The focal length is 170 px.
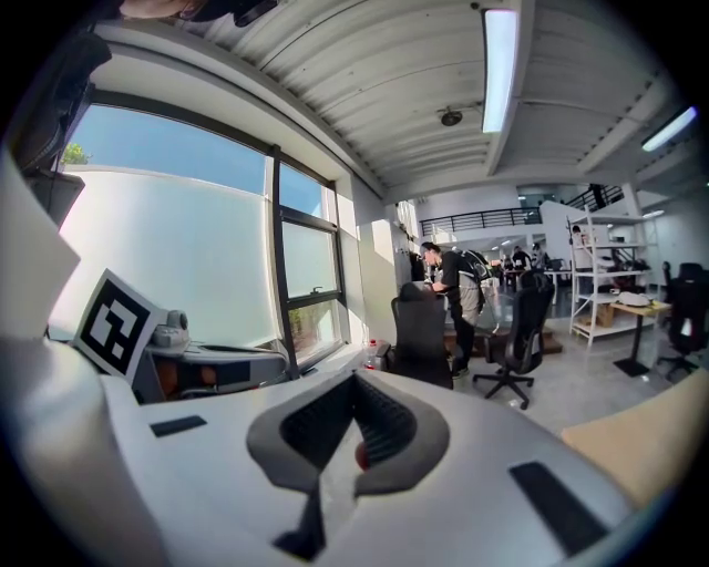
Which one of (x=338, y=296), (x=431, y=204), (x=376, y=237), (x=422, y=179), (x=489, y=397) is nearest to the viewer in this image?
(x=489, y=397)

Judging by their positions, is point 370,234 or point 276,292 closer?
point 276,292

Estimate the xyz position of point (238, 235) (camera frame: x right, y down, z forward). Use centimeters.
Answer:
(-87.8, -38.8, 106.7)

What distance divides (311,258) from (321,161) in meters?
1.097

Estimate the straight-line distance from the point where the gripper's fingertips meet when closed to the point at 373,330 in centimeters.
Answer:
187.8

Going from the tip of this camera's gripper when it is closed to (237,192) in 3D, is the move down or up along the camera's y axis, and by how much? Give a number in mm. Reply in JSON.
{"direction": "up", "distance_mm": 788}

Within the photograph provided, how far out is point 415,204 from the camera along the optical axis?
15.776ft

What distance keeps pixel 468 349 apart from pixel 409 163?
2608 millimetres

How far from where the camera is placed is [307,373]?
56.03 inches

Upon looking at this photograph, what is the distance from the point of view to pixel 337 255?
202.2 cm

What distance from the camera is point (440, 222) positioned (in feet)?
14.957

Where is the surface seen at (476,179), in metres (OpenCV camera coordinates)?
(1.914, -1.715, 2.060)

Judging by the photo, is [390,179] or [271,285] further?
[390,179]

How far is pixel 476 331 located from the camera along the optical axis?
126.7 cm

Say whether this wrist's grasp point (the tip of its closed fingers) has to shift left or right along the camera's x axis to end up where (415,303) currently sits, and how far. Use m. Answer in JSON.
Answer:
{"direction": "right", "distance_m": 0.543}

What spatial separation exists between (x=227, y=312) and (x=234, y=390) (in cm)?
119.3

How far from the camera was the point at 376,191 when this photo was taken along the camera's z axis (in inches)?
100.41

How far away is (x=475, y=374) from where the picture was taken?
1.442m

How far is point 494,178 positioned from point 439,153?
1.046 m

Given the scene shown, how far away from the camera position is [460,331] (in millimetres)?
1641

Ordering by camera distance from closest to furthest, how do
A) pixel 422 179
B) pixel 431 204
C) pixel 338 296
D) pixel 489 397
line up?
pixel 489 397, pixel 338 296, pixel 422 179, pixel 431 204

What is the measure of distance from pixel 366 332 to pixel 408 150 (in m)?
2.414

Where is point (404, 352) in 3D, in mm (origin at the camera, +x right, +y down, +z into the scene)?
(440, 599, 1446)

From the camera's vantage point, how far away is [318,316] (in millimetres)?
1893

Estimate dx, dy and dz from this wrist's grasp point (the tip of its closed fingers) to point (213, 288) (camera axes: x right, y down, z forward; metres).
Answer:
(-0.948, -0.046, 0.808)

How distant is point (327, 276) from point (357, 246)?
0.495m

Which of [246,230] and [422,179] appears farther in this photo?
[422,179]
